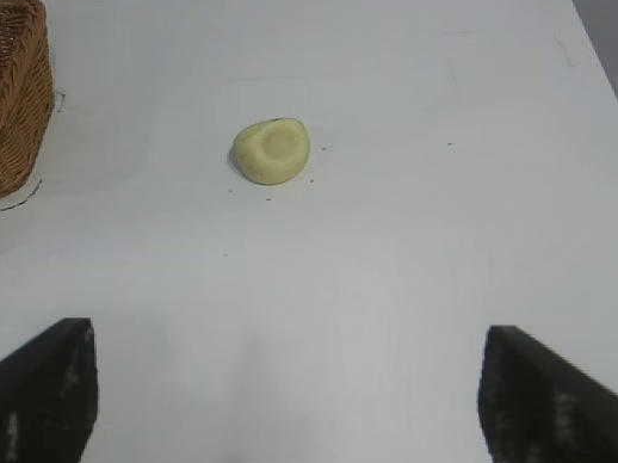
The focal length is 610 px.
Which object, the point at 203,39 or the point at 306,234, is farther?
the point at 203,39

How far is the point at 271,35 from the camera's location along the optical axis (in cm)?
61.7

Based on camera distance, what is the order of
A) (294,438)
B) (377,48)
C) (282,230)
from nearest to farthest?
1. (294,438)
2. (282,230)
3. (377,48)

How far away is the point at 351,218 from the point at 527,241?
0.12 metres

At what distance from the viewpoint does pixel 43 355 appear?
0.325 feet

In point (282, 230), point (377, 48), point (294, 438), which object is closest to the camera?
point (294, 438)

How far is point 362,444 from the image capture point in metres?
0.35

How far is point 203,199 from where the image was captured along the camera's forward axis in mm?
482

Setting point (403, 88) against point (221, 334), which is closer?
point (221, 334)

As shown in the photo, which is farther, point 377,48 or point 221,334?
point 377,48

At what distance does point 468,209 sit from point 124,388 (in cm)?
26.9

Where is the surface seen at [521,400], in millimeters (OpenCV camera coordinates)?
(36, 28, 107)

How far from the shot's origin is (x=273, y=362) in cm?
39.0

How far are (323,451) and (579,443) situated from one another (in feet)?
0.92

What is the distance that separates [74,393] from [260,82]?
490 millimetres

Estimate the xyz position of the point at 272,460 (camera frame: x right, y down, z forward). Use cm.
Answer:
(-2.1, 12.9, 35.2)

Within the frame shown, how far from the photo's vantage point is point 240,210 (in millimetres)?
472

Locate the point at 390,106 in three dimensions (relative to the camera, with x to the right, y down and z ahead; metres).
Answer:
(0.072, -0.109, 0.535)

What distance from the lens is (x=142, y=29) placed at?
642 millimetres

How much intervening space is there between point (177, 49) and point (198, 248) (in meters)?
0.26

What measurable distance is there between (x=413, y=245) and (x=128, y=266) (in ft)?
0.68

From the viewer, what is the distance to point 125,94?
573mm

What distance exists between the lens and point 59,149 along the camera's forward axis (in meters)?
0.53
